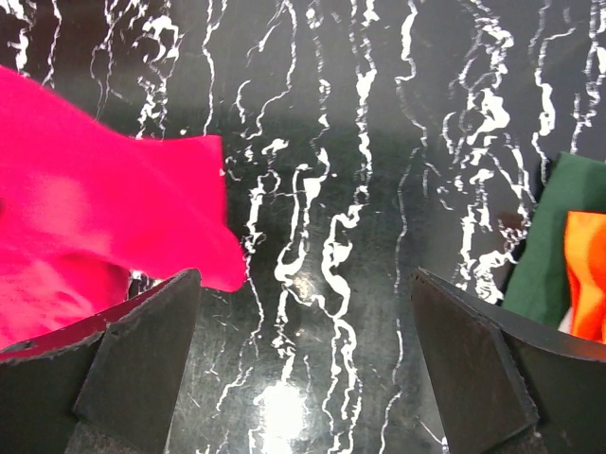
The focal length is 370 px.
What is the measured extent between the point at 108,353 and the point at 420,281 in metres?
0.10

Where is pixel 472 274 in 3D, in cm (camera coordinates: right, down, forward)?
(14.6, 3.9, 32.7)

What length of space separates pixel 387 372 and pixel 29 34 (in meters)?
0.42

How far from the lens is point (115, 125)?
1.040 ft

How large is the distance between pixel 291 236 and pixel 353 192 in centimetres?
6.8

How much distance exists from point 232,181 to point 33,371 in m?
0.27

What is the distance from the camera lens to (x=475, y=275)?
32.7cm

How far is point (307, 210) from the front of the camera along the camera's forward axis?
322mm

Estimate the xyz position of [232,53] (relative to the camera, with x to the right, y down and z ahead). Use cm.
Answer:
(-6.7, -16.0, 33.2)

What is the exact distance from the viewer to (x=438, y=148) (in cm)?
33.8

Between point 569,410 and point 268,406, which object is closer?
point 569,410

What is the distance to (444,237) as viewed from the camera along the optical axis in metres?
0.33

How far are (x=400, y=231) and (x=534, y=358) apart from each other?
261mm

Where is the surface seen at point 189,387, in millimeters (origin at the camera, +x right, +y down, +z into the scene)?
(-95, 127, 298)

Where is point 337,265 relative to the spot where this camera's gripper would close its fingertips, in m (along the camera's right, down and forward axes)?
(0.028, 0.010, 0.169)

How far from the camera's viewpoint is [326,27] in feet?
1.12

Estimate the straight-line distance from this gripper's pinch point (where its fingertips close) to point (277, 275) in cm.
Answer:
16.7

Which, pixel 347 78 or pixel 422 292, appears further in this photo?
pixel 347 78

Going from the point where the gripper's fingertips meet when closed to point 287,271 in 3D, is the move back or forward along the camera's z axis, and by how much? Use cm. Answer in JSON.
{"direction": "forward", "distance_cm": 16.5}

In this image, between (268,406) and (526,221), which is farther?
(526,221)

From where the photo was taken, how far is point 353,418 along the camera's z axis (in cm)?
30.6

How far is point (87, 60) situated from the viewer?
0.32m

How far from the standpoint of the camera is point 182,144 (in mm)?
309

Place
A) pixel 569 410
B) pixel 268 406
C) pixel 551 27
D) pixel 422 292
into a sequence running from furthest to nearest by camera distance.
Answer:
pixel 551 27
pixel 268 406
pixel 422 292
pixel 569 410

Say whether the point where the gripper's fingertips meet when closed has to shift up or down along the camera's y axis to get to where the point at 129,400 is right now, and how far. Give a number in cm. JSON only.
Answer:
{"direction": "down", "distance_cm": 2.3}

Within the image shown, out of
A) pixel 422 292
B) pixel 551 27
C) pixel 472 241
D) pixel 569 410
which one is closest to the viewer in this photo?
pixel 569 410

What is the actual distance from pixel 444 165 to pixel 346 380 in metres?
0.21
